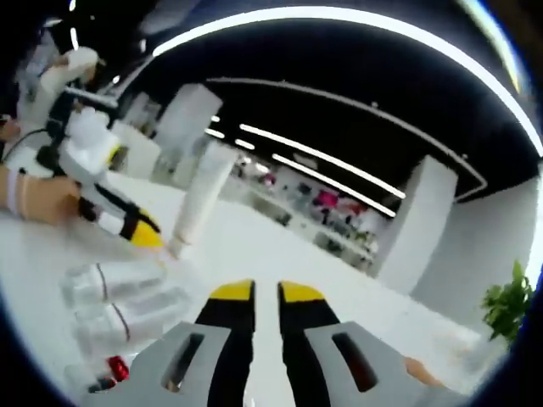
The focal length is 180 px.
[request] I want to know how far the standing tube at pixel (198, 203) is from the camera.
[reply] ~0.25 m.
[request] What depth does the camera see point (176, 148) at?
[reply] ~3.92 m.
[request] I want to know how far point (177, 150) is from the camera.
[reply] ~3.96 m.
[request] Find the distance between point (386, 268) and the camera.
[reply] ~2.02 m.
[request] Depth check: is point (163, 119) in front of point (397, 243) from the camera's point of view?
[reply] No.
